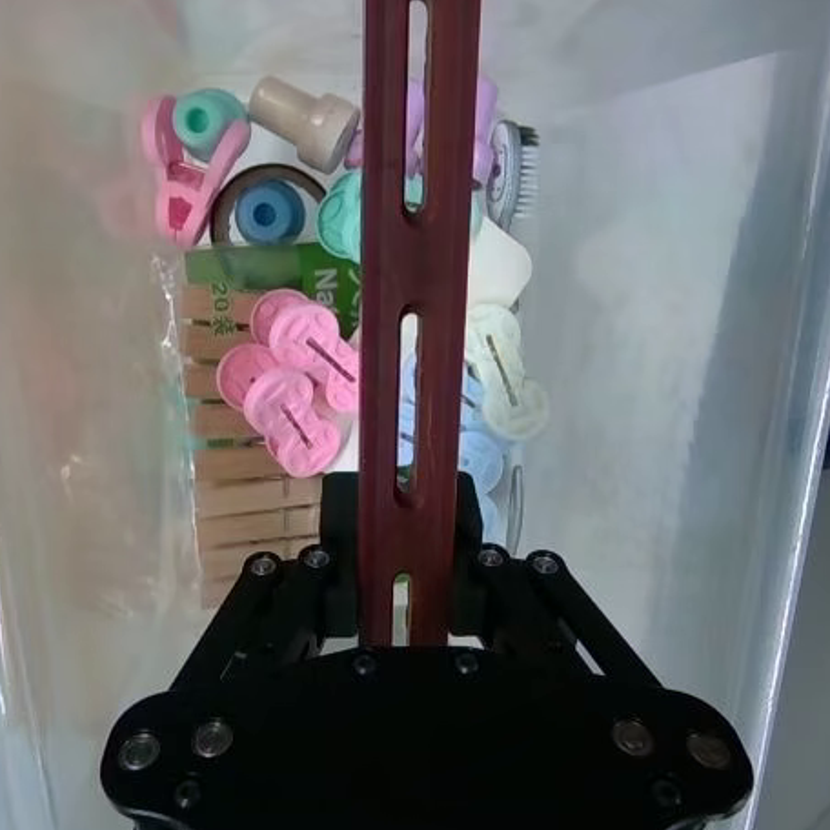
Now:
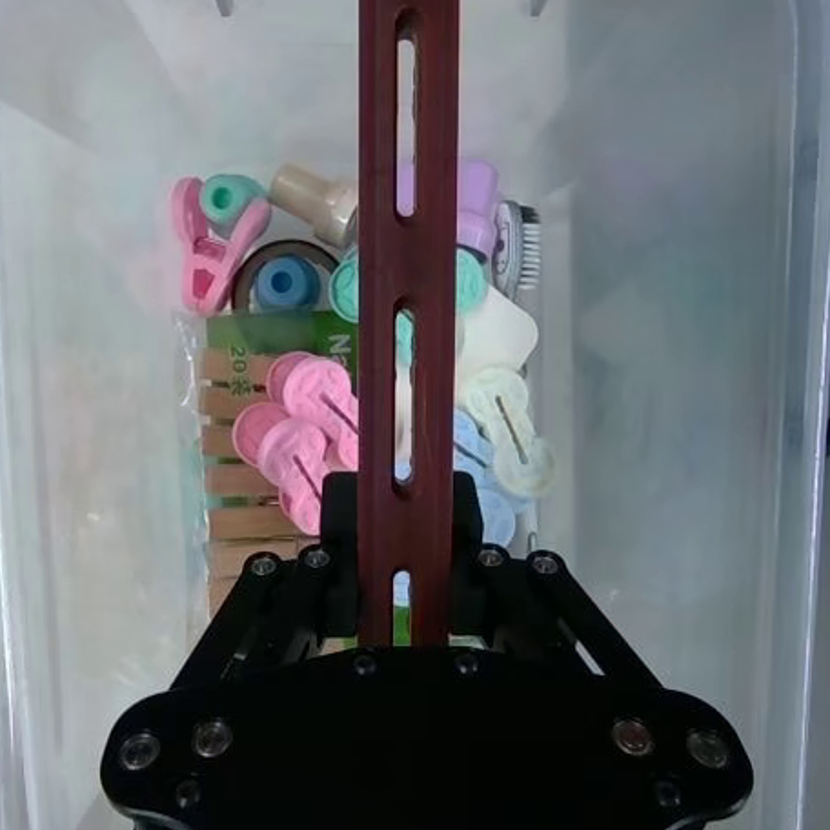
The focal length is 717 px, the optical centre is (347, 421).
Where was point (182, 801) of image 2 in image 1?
on the gripper
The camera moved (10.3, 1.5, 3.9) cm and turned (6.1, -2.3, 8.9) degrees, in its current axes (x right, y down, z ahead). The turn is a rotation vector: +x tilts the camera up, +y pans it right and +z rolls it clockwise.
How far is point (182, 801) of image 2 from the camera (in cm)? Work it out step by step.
Same point in image 1: it moves with the camera, so can't triangulate
Depth: about 10.1 cm
